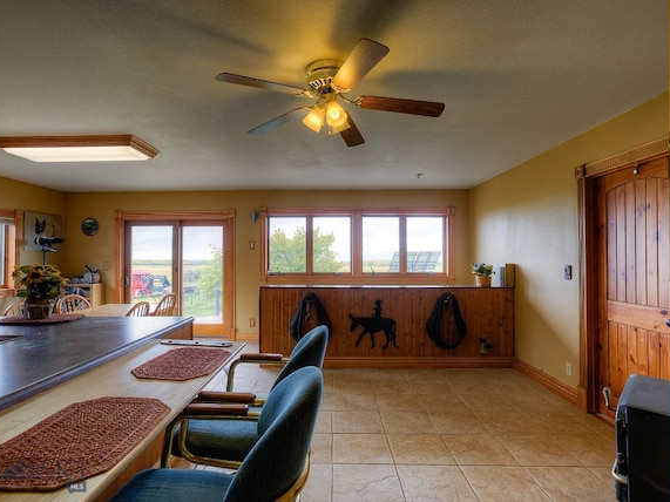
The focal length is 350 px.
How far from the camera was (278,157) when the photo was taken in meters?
3.73

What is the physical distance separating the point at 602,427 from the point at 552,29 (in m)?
2.85

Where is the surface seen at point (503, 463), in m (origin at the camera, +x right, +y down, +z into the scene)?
(1.08, 1.37, 2.26)

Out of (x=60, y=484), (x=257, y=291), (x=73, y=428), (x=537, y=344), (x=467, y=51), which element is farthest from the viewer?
(x=257, y=291)

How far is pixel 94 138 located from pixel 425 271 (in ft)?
15.1

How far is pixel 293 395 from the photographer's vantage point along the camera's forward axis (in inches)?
41.6

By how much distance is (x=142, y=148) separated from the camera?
126 inches

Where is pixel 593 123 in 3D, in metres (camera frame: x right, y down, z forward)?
(2.06, -1.02, 2.85)

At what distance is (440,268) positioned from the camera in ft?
18.4

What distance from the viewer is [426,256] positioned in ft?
18.4

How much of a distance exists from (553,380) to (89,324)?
4024 mm

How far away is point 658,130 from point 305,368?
110 inches

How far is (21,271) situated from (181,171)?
2.44 metres

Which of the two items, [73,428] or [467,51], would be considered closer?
[73,428]

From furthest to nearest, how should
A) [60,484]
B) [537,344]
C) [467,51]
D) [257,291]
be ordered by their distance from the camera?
1. [257,291]
2. [537,344]
3. [467,51]
4. [60,484]

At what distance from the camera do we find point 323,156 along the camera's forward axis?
3732mm

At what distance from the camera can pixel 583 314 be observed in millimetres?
3030

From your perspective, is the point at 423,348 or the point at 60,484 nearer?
the point at 60,484

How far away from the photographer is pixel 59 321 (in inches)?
89.0

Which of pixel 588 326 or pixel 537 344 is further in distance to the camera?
pixel 537 344

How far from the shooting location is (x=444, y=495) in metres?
1.96

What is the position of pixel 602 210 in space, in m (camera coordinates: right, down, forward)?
(2.20, -0.33, 2.93)

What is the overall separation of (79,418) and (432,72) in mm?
2304
